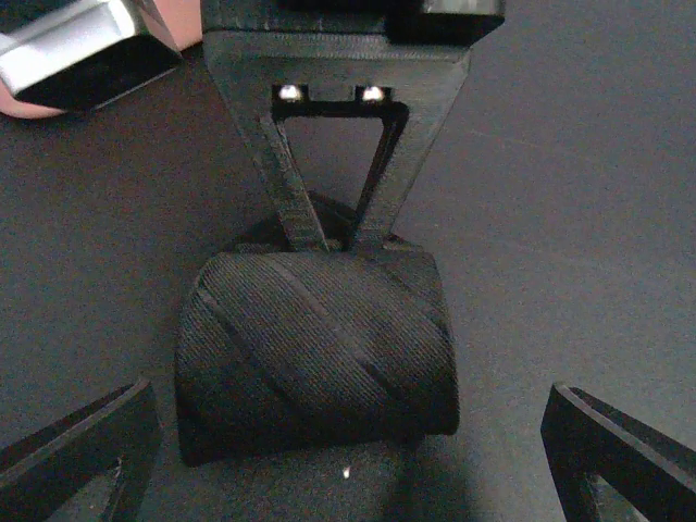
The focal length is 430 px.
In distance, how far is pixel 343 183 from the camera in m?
0.19

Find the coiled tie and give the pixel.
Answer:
(315,348)

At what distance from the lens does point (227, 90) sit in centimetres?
10.4

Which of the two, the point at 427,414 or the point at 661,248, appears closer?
the point at 427,414

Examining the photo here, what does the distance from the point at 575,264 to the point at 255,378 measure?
131mm

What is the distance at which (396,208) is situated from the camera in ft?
0.42

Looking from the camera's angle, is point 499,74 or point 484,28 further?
point 499,74

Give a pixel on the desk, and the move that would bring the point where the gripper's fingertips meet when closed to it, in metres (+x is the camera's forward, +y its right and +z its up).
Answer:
(566, 163), offset (0.106, 0.103, 0.081)

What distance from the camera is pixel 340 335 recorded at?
0.318 feet

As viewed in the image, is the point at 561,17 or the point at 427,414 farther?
the point at 561,17

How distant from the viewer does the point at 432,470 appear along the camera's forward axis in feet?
0.39

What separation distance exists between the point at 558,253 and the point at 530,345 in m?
0.05

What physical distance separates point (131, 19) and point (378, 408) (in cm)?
11.9

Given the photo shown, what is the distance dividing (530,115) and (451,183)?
0.246 ft

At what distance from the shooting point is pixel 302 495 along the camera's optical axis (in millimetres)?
113

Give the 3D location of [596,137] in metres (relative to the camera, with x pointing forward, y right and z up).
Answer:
(0.215, 0.126, 0.065)

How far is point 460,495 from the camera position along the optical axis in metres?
0.11

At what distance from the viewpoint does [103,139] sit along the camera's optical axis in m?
0.21

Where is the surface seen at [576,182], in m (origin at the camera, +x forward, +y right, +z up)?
(0.194, 0.104, 0.038)
